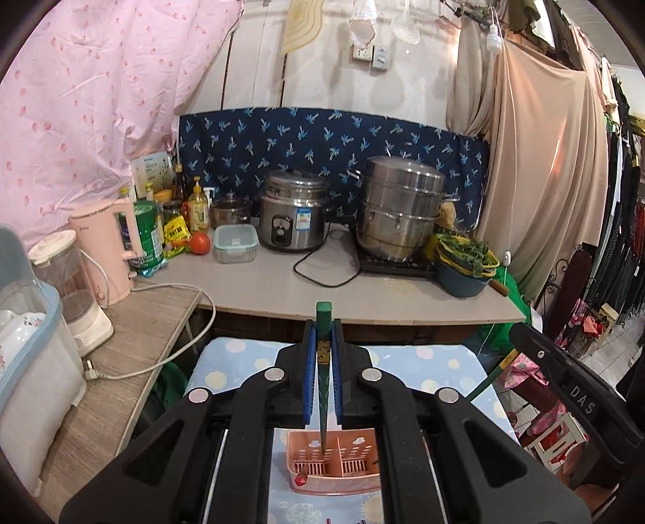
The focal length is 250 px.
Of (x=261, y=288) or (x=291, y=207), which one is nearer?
(x=261, y=288)

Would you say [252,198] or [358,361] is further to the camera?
[252,198]

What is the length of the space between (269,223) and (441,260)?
582 mm

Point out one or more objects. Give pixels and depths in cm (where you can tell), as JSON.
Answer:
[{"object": "counter", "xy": [281, 286], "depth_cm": 69.4}, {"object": "green chopstick", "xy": [322, 387]}, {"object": "steel steamer pot", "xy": [398, 207], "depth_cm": 71.1}, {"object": "pink utensil basket", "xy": [334, 463], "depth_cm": 26.3}, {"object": "pink kettle", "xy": [108, 250]}, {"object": "rice cooker", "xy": [292, 215], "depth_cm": 79.2}]

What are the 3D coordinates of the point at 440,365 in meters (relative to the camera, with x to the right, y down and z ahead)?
(0.284, 0.252, 0.515)

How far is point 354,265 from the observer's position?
2.801ft

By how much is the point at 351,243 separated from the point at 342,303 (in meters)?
0.413

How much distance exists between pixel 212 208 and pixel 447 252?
35.39 inches

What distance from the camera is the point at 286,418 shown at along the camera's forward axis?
6.6 centimetres

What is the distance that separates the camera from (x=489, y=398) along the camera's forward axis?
1.358 ft

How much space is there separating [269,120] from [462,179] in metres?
0.878

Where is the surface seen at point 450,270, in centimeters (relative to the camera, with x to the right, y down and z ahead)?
(40.4, 2.8, 71.4)

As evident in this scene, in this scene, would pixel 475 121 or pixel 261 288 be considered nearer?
pixel 261 288

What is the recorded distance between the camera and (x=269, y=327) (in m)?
0.676

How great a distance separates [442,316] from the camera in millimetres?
647

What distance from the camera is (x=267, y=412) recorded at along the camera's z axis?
63mm

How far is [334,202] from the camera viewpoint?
1104mm

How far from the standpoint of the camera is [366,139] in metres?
0.937
